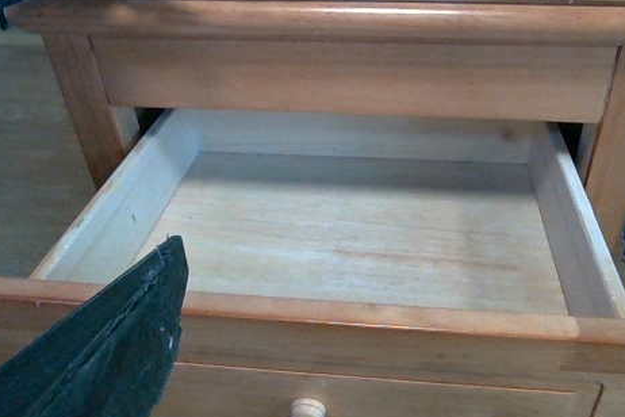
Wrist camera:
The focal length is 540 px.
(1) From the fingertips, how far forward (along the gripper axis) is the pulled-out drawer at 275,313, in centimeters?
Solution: about 10.2 centimeters
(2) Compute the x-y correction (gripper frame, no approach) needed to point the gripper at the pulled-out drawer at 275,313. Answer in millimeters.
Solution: left 46 millimeters, down 134 millimeters
